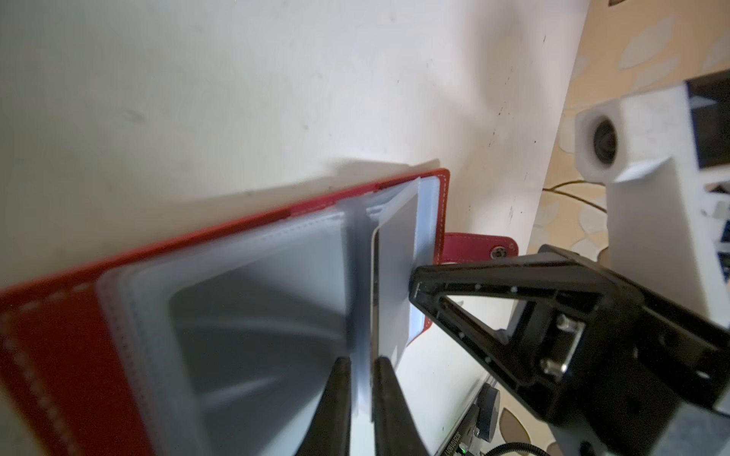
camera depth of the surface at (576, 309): 11.0 centimetres.
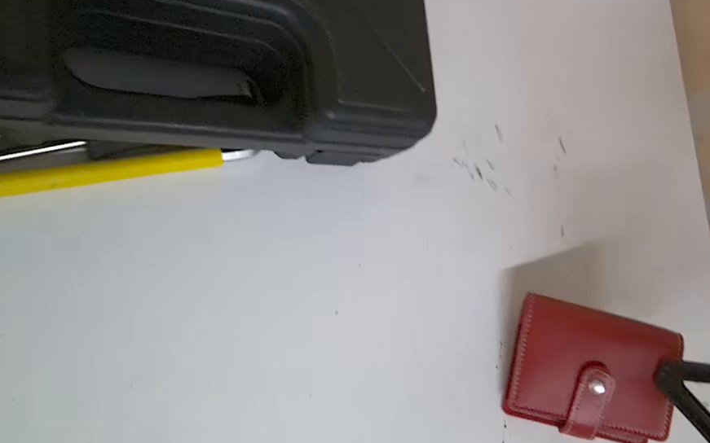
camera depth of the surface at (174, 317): 26.0 centimetres.
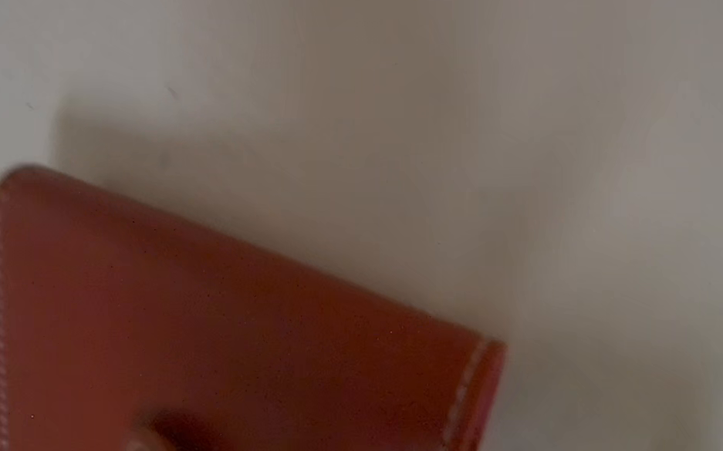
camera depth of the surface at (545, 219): 9.2 centimetres.
